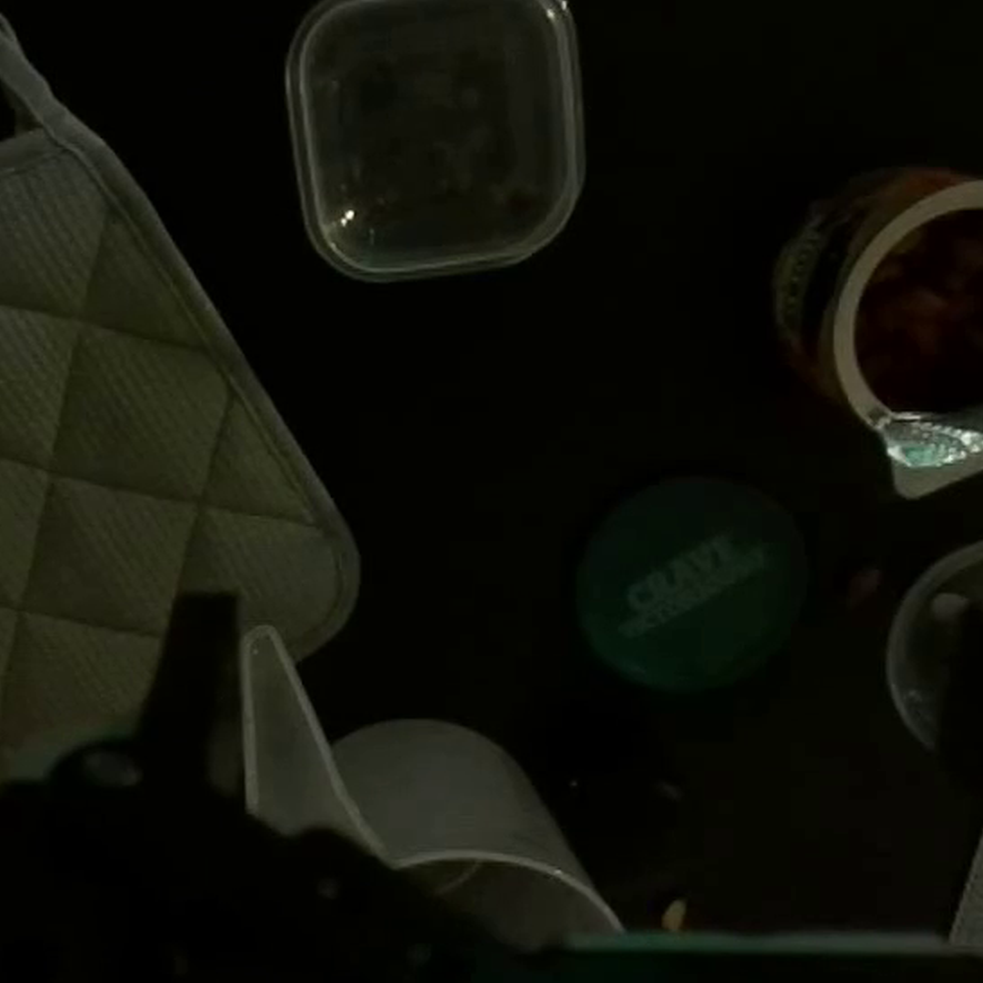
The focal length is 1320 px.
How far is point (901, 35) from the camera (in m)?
0.434
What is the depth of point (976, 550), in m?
0.472
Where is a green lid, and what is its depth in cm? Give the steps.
Position in the image: (694, 572)
Opposite edges: (577, 584), (804, 584)
Apparent size = 804 - 577 = 227 px
Real size: about 8.6 cm
Distance = focal length * real size / apparent size = 1320 * 8.6 / 227 = 50.0 cm
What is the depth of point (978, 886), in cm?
54.5
